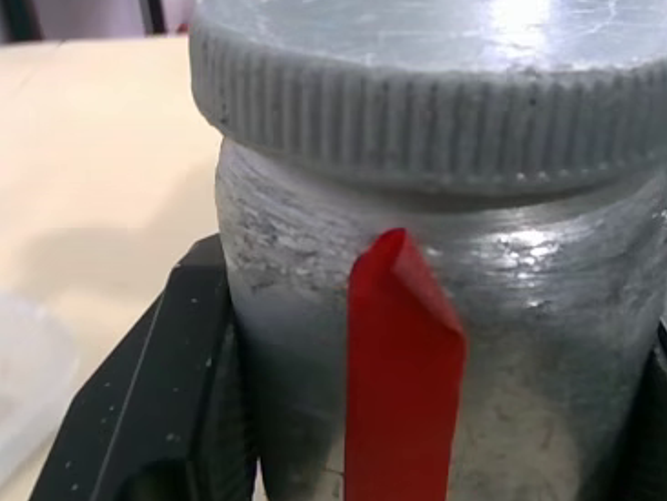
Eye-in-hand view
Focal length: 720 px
What's the distance from my viewpoint to the surface at (230,266)? Roughly is fine. Reply in plain English.
=> Close to 3 inches.
Depth to the surface at (296,414), please. Roughly is fine. Reply in plain English.
=> The depth is 3 inches.
Report the point-to-point distance between the surface at (666,226) and the surface at (511,410). Roughly is fine. Reply in plain English.
=> That's roughly 1 inch.
Please give distance of the surface at (321,197) from the surface at (602,201). Roughly is fine. Reply in plain English.
=> About 1 inch, straight-line.
How far is the surface at (602,201) from where the picture was taken? Roughly is fine. Reply in plain English.
=> That's 2 inches.
